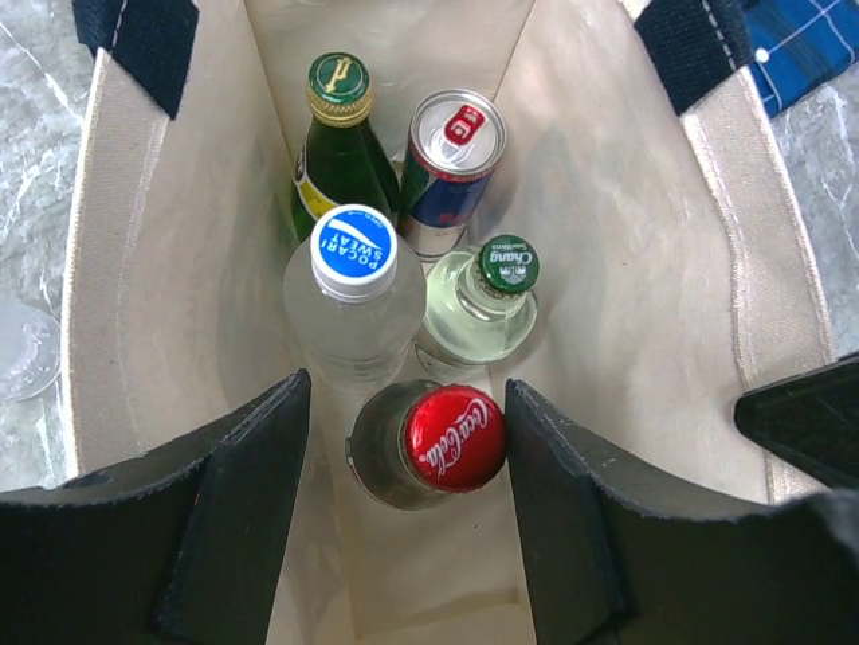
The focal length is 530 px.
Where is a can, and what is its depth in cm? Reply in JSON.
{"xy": [458, 133], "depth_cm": 27.9}
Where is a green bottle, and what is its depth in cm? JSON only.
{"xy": [344, 167], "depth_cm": 25.9}
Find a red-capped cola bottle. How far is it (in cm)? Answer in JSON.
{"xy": [427, 442], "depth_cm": 12.9}
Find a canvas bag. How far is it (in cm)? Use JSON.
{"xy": [678, 292], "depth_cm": 18.8}
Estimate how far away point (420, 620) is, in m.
0.327
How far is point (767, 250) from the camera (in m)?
0.152
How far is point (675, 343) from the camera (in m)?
0.188
